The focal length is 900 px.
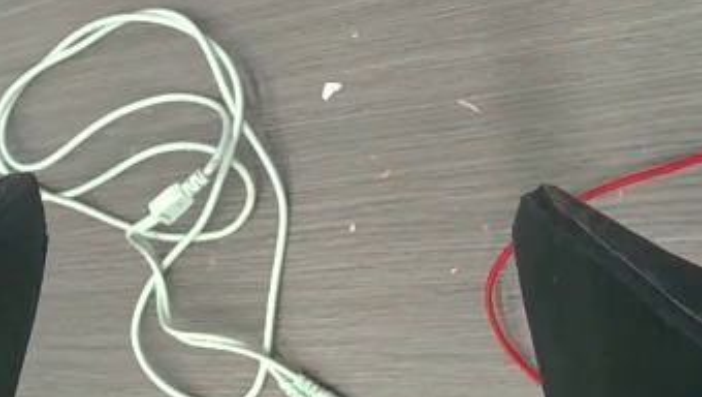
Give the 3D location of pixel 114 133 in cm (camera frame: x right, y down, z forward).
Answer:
(-12.4, -3.4, 46.0)

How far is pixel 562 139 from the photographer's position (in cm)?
36.9

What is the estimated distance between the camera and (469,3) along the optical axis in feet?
1.241

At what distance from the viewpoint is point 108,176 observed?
1.462ft

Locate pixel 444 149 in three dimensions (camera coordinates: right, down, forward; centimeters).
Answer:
(4.0, -2.2, 38.9)

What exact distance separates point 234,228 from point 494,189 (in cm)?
12.8

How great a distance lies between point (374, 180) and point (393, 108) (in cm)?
3.3

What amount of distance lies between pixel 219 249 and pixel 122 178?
6.7cm

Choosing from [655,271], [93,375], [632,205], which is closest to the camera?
[655,271]

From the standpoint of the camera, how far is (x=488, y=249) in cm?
38.6

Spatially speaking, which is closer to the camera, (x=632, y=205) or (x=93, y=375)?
(x=632, y=205)

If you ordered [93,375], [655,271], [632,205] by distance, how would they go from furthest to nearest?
[93,375], [632,205], [655,271]

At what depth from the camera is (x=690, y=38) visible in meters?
0.345

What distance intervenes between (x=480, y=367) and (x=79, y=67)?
255 mm

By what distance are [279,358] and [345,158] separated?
0.101 metres

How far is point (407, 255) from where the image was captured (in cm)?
40.1

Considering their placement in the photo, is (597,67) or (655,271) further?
(597,67)

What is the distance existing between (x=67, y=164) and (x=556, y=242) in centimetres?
39.0

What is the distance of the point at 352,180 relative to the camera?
16.09 inches

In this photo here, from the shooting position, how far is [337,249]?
414mm

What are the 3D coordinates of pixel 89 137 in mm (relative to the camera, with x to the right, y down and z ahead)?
(-139, -32, 467)

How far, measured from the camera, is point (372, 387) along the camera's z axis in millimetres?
414
